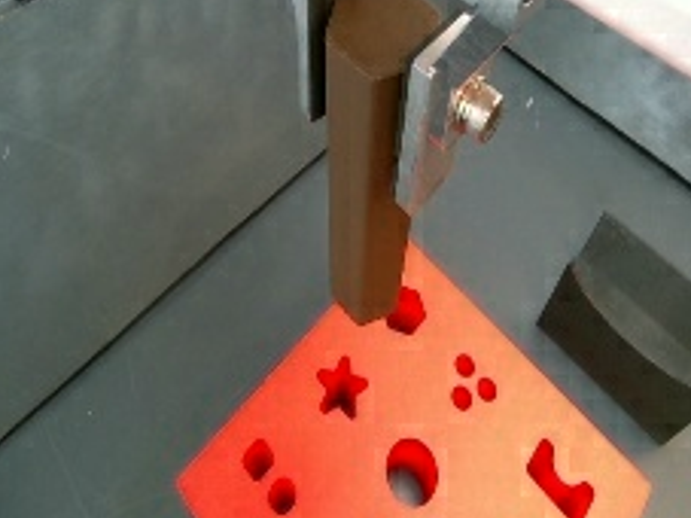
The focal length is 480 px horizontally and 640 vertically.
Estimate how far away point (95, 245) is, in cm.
39.0
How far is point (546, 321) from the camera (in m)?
0.421
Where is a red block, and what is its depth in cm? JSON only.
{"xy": [421, 464], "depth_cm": 34.6}
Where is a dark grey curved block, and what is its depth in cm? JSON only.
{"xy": [640, 318], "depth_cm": 43.1}
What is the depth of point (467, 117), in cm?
11.5
